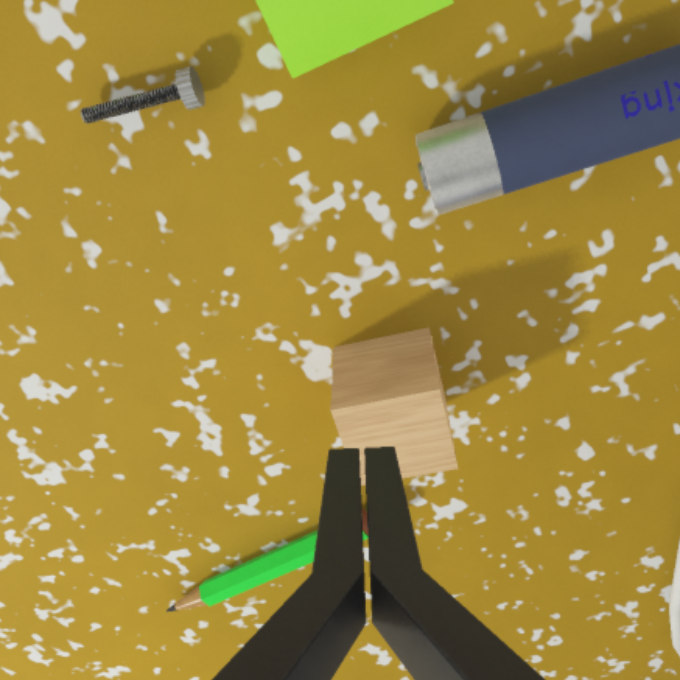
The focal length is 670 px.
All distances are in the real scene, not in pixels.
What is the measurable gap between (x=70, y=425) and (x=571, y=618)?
221 millimetres

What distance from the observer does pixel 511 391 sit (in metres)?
0.22

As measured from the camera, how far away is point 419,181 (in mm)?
183

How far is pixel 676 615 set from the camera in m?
0.28

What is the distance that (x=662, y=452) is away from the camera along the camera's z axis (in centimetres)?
23.7

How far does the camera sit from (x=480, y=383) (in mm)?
221

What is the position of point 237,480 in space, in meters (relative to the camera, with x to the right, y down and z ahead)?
(-0.037, 0.051, 0.248)

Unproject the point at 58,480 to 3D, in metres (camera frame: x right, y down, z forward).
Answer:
(-0.103, 0.051, 0.250)

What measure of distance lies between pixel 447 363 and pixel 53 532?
16.9 centimetres

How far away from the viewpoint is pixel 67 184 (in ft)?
0.61

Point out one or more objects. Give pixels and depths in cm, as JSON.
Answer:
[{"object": "bolt", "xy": [151, 98], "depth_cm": 16.5}, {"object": "battery", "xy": [578, 125], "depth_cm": 15.3}, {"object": "pencil", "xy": [255, 571], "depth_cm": 26.4}, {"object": "cube", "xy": [394, 402], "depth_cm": 18.6}]

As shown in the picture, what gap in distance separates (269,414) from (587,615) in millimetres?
171

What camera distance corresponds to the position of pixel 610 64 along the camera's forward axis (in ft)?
0.54

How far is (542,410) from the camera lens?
227mm
